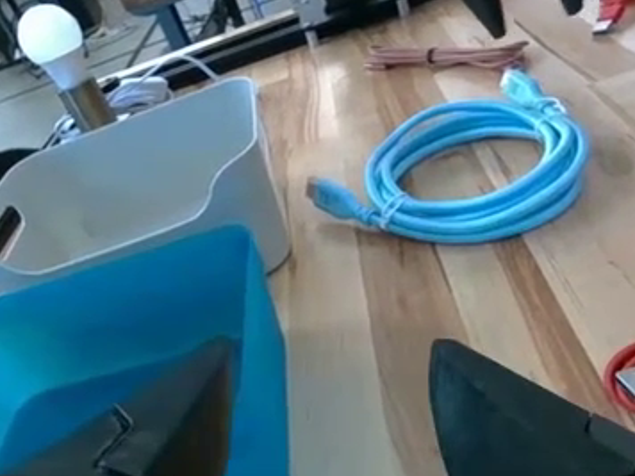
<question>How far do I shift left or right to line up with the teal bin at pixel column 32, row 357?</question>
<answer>0.160 m left</answer>
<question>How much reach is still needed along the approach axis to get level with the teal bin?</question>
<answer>0.201 m</answer>
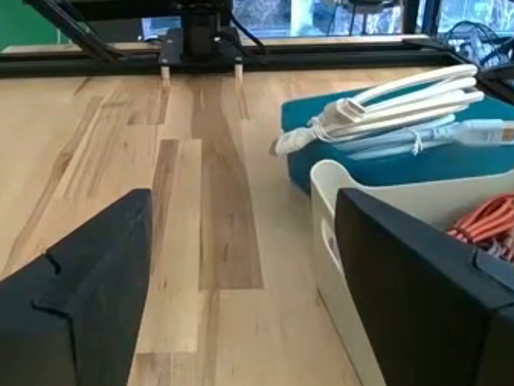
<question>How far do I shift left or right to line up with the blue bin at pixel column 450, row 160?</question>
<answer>0.163 m right</answer>
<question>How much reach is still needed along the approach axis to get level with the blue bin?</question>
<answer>0.223 m</answer>
